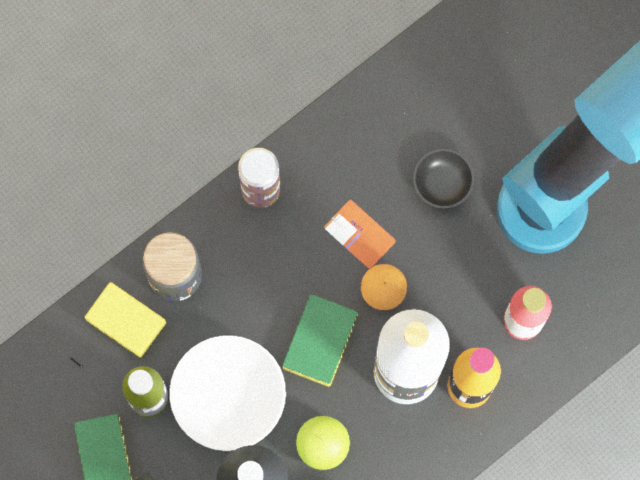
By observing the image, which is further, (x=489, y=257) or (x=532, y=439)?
(x=532, y=439)

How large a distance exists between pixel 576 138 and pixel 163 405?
2.423 feet

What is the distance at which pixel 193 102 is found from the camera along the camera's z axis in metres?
3.84

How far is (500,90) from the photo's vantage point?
307.7 centimetres

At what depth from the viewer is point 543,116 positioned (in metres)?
3.07

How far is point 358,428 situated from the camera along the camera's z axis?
9.774 feet

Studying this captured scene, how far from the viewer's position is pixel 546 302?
2884mm

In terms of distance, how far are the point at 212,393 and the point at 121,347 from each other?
0.457 ft

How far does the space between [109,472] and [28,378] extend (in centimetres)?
17.5

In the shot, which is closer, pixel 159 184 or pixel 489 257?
pixel 489 257

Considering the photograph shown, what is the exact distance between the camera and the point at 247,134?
3.83 meters

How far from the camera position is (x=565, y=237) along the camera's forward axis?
9.837ft

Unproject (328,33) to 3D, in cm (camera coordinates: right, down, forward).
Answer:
(1.5, -36.0, 386.6)

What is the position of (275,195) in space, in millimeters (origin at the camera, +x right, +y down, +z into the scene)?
(-60, -60, 3008)

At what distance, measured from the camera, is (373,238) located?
3.03 metres

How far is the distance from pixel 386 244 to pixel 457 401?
23.8 cm
